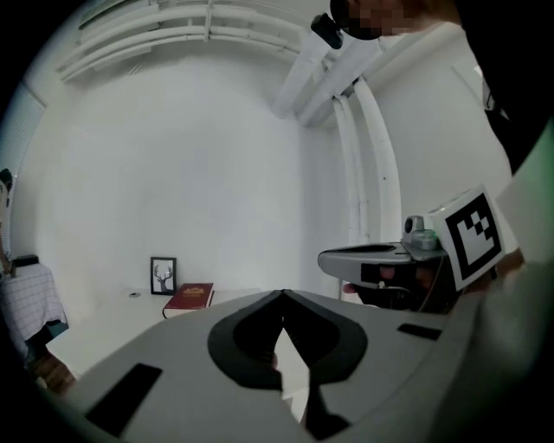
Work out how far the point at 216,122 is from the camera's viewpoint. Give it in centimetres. 68.3cm.
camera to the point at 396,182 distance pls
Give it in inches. 16.1in.
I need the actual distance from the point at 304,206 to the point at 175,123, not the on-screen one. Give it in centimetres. 104.6cm.
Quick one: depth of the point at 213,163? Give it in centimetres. 67.6cm.
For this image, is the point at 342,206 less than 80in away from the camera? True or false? True.
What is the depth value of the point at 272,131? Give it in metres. 0.815m.
